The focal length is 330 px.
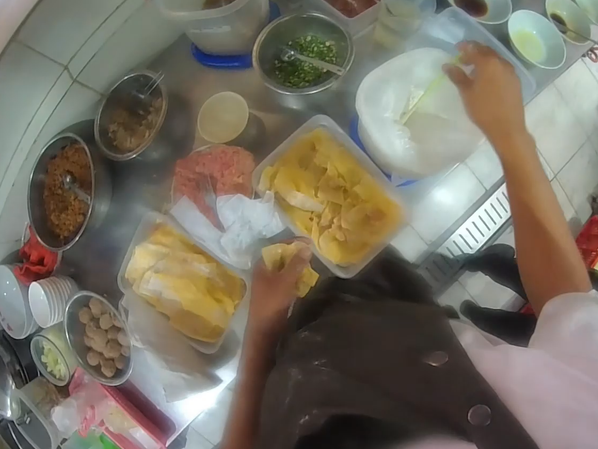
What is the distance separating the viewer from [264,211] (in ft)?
1.529

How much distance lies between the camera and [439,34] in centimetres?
54.7

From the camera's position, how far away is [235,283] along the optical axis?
59.0 cm

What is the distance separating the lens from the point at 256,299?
1.361ft

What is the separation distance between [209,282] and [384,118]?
0.391 meters

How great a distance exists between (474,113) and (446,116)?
4.69 inches

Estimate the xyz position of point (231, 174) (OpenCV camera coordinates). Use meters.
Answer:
(-0.110, -0.080, 0.516)

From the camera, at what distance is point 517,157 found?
29.6cm

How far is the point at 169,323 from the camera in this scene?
56.3cm

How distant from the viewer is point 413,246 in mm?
1390

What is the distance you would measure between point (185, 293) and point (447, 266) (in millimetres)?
1341

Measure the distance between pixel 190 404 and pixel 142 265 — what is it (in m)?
0.340

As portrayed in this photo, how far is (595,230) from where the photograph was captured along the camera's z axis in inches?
46.38

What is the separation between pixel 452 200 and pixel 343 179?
1153 millimetres

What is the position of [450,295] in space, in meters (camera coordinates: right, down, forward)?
(0.808, 0.377, 1.594)

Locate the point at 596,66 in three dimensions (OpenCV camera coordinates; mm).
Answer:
(1914, -1225, 1362)

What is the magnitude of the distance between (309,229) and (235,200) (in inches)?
5.52

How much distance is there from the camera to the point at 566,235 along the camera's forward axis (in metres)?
0.285
